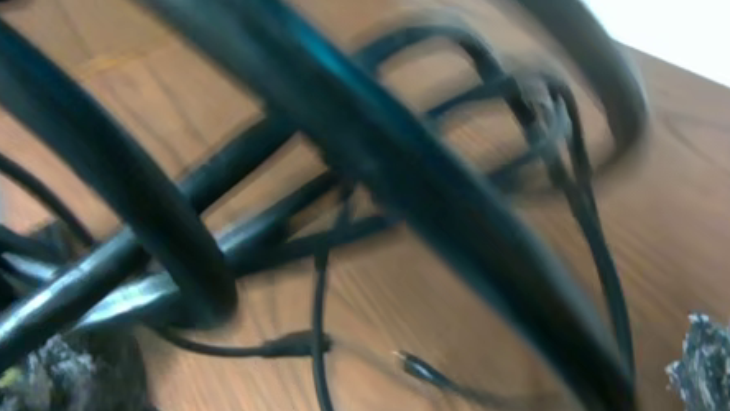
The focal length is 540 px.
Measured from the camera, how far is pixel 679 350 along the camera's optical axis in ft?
1.390

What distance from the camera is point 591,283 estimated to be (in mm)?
483

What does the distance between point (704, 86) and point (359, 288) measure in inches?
19.68

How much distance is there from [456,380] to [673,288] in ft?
0.700

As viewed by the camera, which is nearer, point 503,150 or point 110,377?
point 110,377

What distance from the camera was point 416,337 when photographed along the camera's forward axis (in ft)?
1.584

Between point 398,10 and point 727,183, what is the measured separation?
58.2 cm

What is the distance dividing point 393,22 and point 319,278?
51.1 cm

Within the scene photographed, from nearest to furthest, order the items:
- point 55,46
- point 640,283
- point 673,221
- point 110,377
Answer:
1. point 110,377
2. point 640,283
3. point 673,221
4. point 55,46

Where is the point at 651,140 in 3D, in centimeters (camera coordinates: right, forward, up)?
(33.0, 58.9, 7.5)

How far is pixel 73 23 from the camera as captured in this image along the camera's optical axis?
0.880m

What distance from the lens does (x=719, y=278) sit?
1.505ft

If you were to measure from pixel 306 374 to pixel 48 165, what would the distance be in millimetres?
534

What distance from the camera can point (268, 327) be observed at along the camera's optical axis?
0.523 meters

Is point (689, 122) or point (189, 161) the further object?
point (189, 161)

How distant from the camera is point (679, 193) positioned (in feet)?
1.742

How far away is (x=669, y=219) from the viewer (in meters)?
0.513

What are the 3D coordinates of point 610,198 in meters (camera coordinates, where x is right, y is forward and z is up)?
(0.260, 0.546, 0.008)

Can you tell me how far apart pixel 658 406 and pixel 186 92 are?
29.45 inches

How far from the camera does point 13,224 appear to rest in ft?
2.305

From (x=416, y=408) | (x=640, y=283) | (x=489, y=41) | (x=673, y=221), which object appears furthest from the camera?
(x=489, y=41)

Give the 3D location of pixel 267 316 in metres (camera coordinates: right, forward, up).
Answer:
(-0.095, 0.533, -0.108)

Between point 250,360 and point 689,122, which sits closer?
point 250,360
